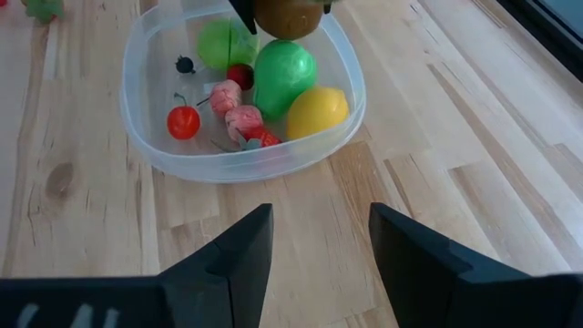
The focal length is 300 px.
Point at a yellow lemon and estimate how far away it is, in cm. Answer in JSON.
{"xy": [319, 109], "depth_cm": 21.2}
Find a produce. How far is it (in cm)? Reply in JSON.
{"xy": [286, 67], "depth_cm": 22.4}
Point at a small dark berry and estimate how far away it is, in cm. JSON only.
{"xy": [185, 65], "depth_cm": 26.4}
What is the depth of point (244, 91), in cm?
25.1
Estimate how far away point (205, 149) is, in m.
0.23
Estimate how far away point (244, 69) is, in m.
0.25
